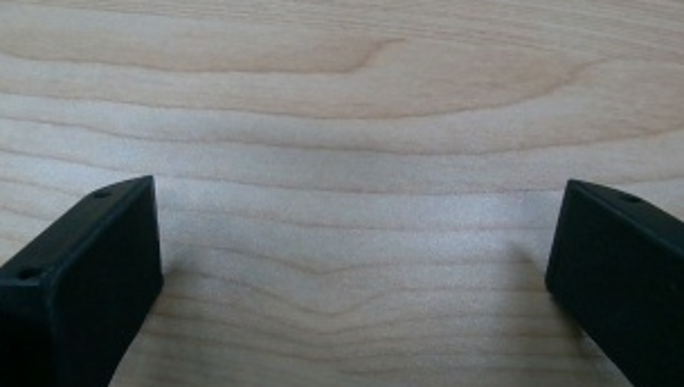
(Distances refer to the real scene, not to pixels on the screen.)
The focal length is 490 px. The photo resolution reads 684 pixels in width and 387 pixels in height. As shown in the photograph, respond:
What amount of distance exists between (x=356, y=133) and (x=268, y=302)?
4.8 centimetres

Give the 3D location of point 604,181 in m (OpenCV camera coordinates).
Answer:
(0.063, -0.003, 0.123)

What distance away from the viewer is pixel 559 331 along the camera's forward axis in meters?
0.107

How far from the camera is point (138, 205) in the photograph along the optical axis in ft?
0.267

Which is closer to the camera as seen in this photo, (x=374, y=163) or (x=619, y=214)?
(x=619, y=214)

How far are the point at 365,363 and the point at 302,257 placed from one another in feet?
0.086

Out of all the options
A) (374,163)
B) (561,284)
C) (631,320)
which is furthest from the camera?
(374,163)

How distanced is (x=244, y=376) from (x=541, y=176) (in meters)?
0.083

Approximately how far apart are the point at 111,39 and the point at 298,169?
0.227 ft

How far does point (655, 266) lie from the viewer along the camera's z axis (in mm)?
72

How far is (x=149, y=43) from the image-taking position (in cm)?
13.5

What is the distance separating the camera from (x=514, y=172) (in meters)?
0.123

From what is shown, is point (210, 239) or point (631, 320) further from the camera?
point (210, 239)

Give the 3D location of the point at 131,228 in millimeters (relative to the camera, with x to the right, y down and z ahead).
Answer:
(-35, 6, 79)

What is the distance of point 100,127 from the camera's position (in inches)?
4.83

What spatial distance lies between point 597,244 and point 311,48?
0.088 metres

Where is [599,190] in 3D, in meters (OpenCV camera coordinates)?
(0.044, -0.001, 0.088)

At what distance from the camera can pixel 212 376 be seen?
0.325ft

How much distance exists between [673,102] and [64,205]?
15.7 cm

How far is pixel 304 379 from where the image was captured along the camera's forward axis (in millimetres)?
100

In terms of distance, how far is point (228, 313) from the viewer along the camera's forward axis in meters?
0.105

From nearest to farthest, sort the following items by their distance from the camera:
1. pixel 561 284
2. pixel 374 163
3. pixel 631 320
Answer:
pixel 631 320 → pixel 561 284 → pixel 374 163
